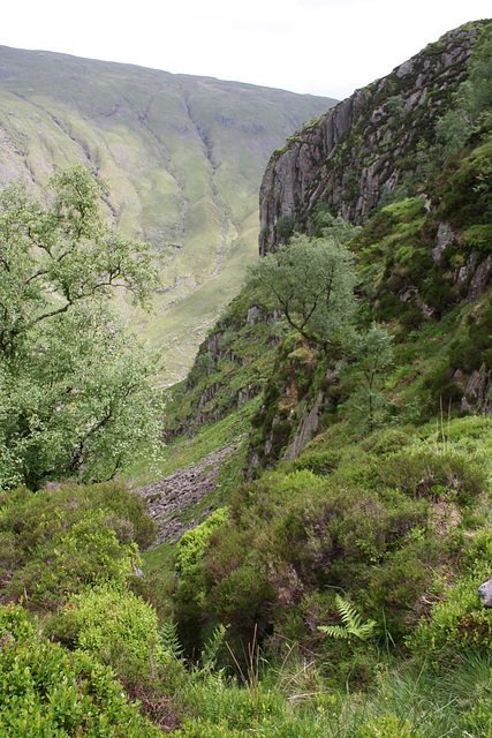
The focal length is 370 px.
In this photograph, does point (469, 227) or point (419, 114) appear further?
point (419, 114)

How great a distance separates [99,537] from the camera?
8086mm

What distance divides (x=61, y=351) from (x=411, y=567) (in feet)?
44.2

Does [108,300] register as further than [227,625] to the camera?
Yes

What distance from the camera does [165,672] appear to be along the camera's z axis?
580cm

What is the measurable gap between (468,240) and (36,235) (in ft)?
65.3

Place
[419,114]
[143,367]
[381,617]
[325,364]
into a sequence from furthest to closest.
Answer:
1. [419,114]
2. [325,364]
3. [143,367]
4. [381,617]

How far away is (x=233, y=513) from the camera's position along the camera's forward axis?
11.7m

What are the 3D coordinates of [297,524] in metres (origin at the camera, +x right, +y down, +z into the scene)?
(1.14, 3.42, 8.18)

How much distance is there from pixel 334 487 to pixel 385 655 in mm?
3867

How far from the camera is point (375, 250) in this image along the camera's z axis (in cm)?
3259

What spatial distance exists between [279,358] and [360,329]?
35.1 ft

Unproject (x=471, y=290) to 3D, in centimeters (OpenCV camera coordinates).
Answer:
(1063, -372, 1747)

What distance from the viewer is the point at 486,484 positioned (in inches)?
289

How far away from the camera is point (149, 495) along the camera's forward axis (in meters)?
43.9

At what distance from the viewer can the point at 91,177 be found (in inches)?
647

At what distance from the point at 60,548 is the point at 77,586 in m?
0.95

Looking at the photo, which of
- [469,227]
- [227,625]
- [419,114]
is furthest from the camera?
[419,114]

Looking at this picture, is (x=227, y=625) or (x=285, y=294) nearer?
(x=227, y=625)

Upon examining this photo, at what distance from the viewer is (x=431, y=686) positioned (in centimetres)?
458

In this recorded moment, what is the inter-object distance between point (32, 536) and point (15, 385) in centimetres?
693

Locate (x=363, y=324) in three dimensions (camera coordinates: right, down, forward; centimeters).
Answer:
(758, -286, 2392)

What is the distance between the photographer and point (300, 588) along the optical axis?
7234 millimetres
